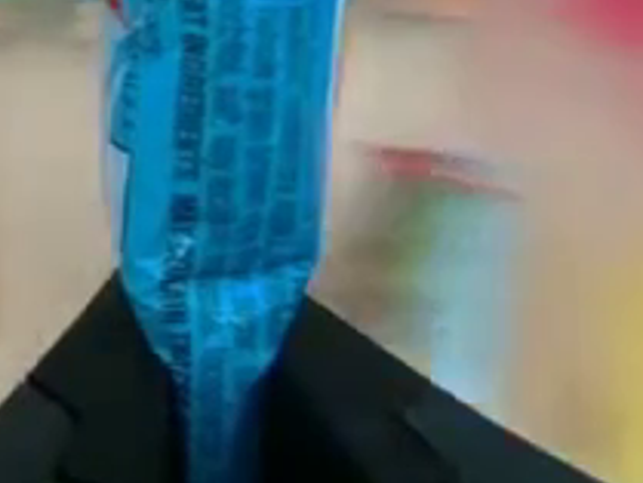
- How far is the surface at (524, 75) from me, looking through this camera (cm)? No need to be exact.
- 30 centimetres.
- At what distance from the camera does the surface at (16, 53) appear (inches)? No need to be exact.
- 10 inches.
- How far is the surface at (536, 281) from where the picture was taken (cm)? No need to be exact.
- 31 centimetres.
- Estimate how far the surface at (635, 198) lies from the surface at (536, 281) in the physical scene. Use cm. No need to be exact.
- 4 centimetres.
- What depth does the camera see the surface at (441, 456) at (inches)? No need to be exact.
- 3 inches.
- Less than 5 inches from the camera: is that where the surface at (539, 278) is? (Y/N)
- N.
